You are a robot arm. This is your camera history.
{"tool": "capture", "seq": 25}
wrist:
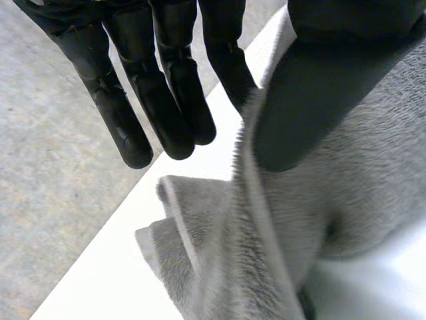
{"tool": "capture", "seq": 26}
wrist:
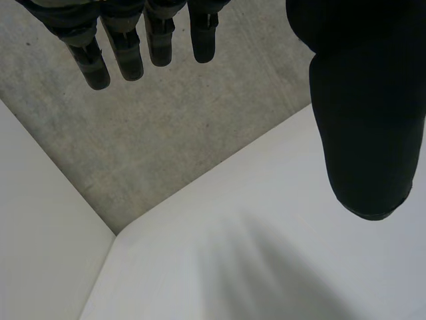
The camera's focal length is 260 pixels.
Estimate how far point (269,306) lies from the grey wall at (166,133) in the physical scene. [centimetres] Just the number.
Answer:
49
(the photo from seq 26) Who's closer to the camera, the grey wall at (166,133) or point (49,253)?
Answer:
point (49,253)
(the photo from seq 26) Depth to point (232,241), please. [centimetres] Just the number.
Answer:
36
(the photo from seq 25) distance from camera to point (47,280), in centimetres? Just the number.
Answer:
61
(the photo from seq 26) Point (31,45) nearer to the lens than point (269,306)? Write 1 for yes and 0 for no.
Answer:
0
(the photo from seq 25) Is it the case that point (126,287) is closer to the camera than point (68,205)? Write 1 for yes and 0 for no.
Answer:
1
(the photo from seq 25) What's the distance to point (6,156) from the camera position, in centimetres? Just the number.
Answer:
55
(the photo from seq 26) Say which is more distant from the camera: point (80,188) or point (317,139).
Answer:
point (80,188)
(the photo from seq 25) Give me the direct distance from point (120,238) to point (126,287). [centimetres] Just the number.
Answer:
15
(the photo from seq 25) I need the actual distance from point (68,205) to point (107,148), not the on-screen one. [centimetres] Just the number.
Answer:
16
